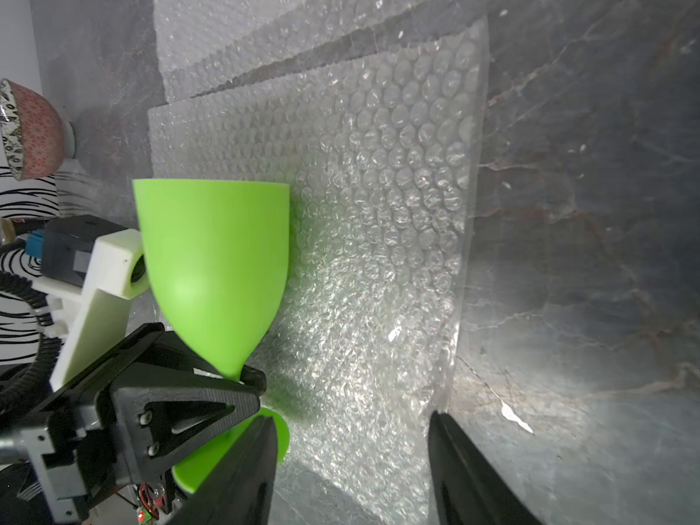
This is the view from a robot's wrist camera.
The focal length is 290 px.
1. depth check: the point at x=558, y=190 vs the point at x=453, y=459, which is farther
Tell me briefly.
The point at x=558, y=190, by depth.
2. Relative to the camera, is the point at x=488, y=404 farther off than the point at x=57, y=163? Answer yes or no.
no
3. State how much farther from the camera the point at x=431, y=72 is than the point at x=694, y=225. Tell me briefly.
Roughly 0.040 meters.
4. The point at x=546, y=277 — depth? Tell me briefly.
About 0.125 meters from the camera.
